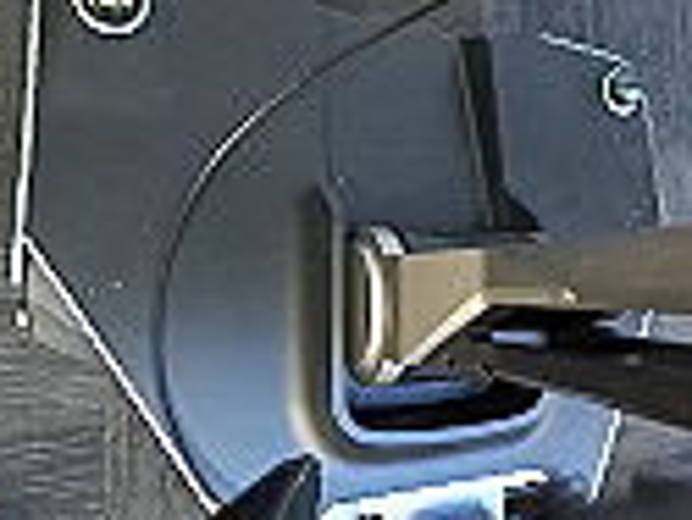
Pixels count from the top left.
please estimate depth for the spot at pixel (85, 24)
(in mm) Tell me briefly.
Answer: Roughly 398mm from the viewpoint.
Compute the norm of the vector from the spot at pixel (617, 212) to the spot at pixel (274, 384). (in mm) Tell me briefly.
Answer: Around 434mm, point to point.
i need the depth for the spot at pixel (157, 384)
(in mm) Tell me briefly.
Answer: 370mm or so.
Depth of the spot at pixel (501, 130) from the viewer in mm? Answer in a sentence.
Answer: The spot at pixel (501, 130) sits about 524mm away.
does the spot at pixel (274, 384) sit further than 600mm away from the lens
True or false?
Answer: False.
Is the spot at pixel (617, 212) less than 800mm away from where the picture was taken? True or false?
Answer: True.
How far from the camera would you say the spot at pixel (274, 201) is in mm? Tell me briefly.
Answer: 425mm.
